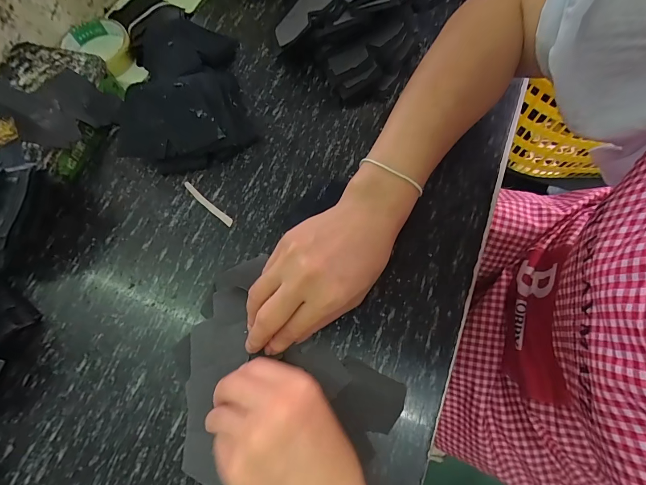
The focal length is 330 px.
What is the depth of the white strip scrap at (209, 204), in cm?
31.8
